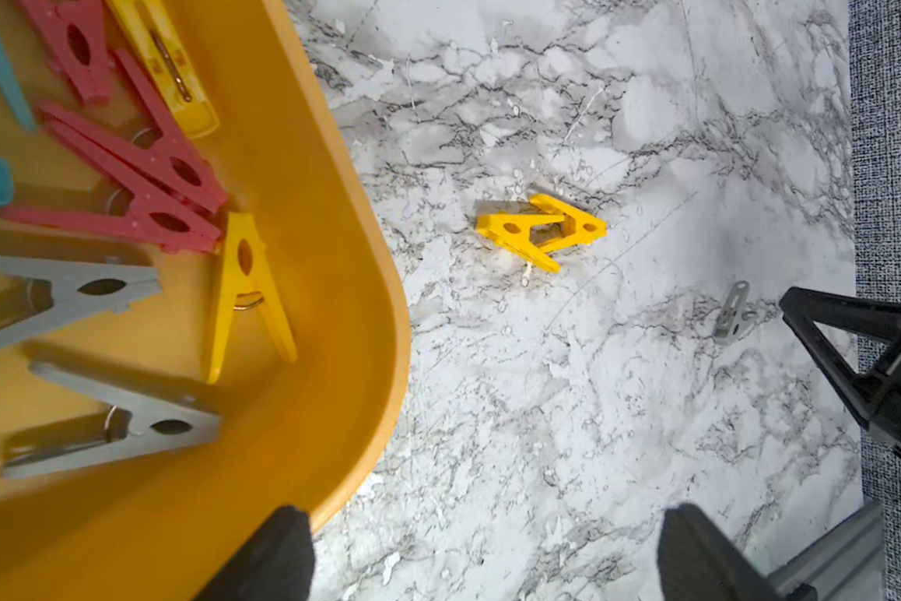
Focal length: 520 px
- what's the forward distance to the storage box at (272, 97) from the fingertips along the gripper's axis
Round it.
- It's 0.09 meters.
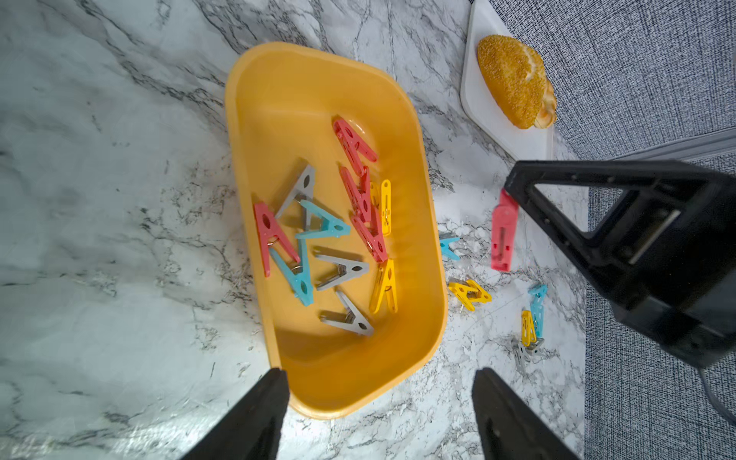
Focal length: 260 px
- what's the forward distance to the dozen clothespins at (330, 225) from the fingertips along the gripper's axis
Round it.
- It's 0.15 meters.
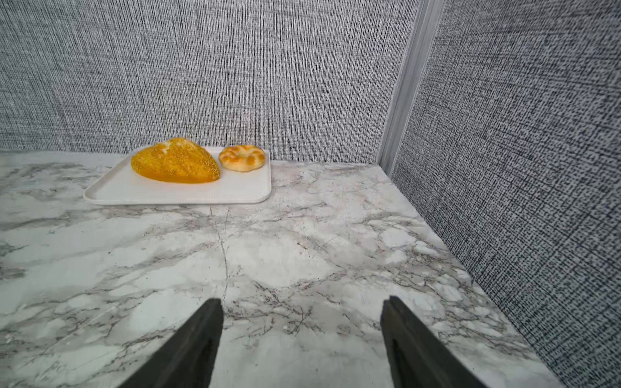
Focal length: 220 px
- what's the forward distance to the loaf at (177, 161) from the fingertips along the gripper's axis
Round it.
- It's 0.32 meters.
